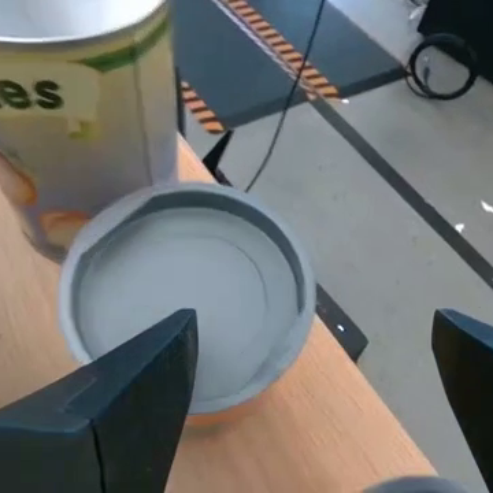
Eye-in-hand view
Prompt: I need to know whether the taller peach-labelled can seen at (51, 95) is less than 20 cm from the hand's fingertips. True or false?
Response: true

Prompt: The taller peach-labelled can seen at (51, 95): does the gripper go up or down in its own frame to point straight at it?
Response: up

